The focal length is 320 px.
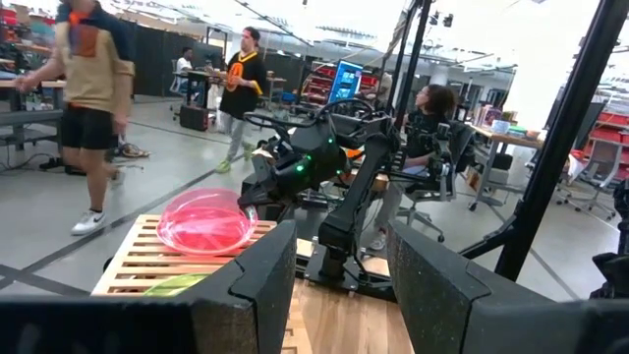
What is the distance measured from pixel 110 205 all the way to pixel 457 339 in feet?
10.330

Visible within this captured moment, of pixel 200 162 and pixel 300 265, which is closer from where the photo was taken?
pixel 300 265

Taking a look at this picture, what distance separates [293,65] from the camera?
4.891m

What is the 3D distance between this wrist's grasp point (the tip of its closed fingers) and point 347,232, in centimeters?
59.9

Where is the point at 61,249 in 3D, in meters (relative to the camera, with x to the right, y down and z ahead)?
(-1.626, 0.445, 2.005)

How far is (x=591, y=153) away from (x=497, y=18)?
8.434ft

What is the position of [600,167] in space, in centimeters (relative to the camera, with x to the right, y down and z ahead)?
(435.0, -18.0, 480.7)

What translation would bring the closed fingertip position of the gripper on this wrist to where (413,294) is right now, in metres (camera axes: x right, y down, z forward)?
(0.015, 0.011, -0.028)

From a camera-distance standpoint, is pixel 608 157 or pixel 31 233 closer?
pixel 31 233

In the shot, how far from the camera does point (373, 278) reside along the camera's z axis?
0.784 m

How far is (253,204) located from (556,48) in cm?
505.7

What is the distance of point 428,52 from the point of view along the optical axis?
4798mm

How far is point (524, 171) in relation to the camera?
4390mm

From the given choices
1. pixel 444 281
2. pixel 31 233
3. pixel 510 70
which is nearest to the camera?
pixel 444 281

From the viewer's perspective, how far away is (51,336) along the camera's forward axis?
3.4cm

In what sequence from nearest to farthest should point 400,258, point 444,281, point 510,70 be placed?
point 444,281
point 400,258
point 510,70

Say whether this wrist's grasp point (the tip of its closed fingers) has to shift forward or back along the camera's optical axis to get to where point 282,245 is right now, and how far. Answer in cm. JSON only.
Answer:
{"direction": "back", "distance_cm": 2.7}

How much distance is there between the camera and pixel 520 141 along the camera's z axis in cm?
392.2

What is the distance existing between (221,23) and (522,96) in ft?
15.577

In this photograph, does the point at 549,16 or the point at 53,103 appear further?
the point at 549,16

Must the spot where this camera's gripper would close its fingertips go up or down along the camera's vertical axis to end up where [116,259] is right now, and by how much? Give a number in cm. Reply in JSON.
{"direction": "down", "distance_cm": 9.6}

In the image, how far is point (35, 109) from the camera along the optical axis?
2800 millimetres

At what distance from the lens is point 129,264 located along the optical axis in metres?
0.452

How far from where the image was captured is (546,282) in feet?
9.030

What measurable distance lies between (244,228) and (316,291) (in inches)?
10.61

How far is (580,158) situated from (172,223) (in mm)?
6196

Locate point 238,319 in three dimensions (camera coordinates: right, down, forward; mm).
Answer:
(-11, 20, 46)
